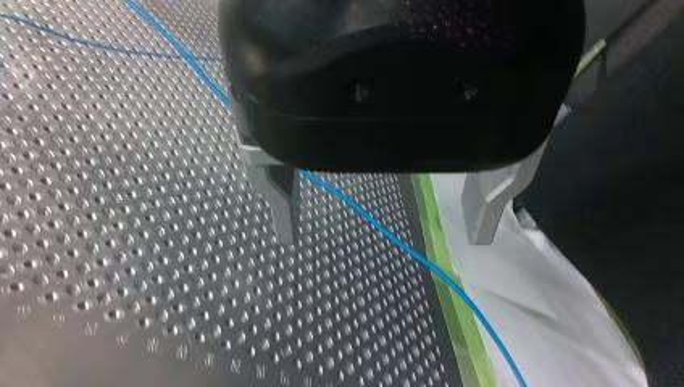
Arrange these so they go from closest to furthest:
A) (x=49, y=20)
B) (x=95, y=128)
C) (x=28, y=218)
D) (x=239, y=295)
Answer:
(x=28, y=218)
(x=239, y=295)
(x=95, y=128)
(x=49, y=20)

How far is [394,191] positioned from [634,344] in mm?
487

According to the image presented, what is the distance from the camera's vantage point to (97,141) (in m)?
0.435

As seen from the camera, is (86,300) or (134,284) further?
(134,284)

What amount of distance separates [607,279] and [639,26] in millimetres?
498

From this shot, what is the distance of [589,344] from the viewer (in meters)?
0.712

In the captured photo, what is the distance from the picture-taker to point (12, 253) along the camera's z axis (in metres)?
0.321

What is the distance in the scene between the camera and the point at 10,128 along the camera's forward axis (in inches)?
15.40

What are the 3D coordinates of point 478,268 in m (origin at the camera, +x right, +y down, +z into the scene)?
(0.181, 0.082, 0.678)

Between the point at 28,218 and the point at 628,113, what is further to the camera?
the point at 628,113

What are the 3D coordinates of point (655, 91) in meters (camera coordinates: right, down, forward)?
(0.526, -0.201, 0.838)

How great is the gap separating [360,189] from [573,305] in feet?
1.339

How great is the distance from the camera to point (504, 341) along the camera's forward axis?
1.908 ft

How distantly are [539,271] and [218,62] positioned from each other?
594 mm

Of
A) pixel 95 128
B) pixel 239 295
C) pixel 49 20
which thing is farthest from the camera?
pixel 49 20

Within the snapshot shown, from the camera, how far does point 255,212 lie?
489 millimetres

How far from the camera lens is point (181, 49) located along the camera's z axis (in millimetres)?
633

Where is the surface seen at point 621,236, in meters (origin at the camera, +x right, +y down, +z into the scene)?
(0.473, 0.047, 0.849)

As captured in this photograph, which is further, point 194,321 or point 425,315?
point 425,315

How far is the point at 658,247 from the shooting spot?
800mm

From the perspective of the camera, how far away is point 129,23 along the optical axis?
60.7 centimetres

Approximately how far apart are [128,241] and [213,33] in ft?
1.443

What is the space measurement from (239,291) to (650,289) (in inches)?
27.83
